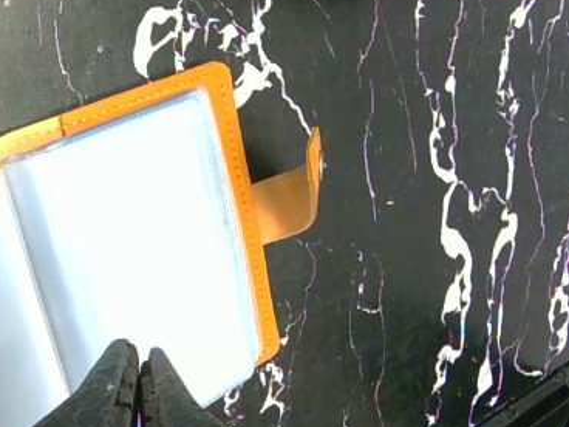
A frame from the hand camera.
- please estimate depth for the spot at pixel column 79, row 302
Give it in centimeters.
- 17.5 cm
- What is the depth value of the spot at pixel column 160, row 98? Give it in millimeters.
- 194 mm
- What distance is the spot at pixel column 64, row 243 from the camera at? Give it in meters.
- 0.169 m
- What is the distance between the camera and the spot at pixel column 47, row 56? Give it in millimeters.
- 171 mm
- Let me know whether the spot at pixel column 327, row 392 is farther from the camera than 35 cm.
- Nope
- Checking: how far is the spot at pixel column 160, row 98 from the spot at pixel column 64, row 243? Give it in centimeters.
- 5.2 cm
